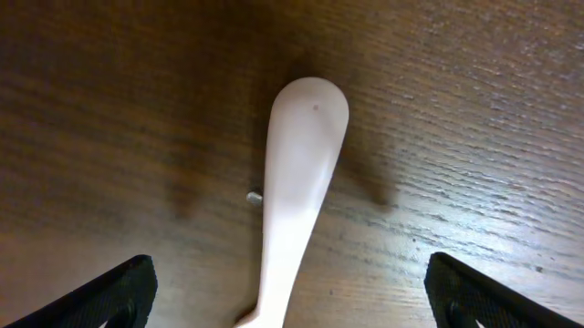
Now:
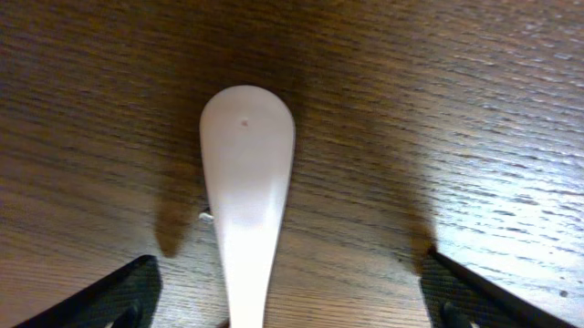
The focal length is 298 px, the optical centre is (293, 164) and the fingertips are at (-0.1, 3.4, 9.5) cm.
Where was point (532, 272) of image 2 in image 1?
[517, 250]
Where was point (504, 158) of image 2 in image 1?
[502, 150]
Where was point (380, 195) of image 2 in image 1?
[403, 178]
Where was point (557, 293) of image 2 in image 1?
[534, 269]
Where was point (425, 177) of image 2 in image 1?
[442, 164]
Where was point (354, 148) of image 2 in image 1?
[390, 137]
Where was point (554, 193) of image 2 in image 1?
[536, 180]
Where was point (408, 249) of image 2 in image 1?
[423, 229]
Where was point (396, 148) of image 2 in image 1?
[422, 138]
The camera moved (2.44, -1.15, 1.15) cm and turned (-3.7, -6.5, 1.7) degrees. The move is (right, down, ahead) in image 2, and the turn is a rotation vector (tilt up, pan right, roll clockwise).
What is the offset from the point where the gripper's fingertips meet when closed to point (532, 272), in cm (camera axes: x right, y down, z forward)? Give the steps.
Same point in image 1: (517, 250)
Lens distortion: small
Without the rotation = (517, 250) rotated by (3.7, 6.5, -1.7) degrees = (573, 229)
Disparity in y = 229 - 272 = -43 px
Pixels from centre = 229 - 164 = 65 px
Depth = (focal length * move down - pixels from centre * move ahead) / disparity = (298 * (-1.15) - 65 * 1.15) / (-43) = (-342.7 - 74.75) / (-43) = -417.45 / (-43) = 9.7 cm
Right of the camera = (x - centre x) * depth / focal length = (532 - 293) * 9.7 / 298 = 7.8 cm
Down from the camera = (y - centre y) * depth / focal length = (272 - 164) * 9.7 / 298 = 3.5 cm
From the fingertips = (right, down, depth) - fingertips = (7.8, 3.5, 9.7) - (-0.1, 3.4, 9.5) = (7.9, 0.1, 0.2) cm
If I closed now, would that point be between the fingertips? no
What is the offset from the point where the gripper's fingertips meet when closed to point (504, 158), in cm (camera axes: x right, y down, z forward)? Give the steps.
Same point in image 1: (502, 150)
Lens distortion: small
Without the rotation = (502, 150) rotated by (3.7, 6.5, -1.7) degrees = (558, 121)
Disparity in x = 558 - 504 = 54 px
Pixels from centre = 558 - 293 = 265 px
Depth = (focal length * move right - pixels from centre * move ahead) / disparity = (298 * 2.44 - 265 * 1.15) / 54 = (727.12 - 304.75) / 54 = 422.37 / 54 = 7.8 cm
Right of the camera = (x - centre x) * depth / focal length = (504 - 293) * 7.8 / 298 = 5.5 cm
Down from the camera = (y - centre y) * depth / focal length = (158 - 164) * 7.8 / 298 = -0.2 cm
From the fingertips = (right, down, depth) - fingertips = (5.5, -0.2, 7.8) - (-0.1, 3.4, 9.5) = (5.6, -3.6, -1.7) cm
If I closed now, would that point be between the fingertips? no
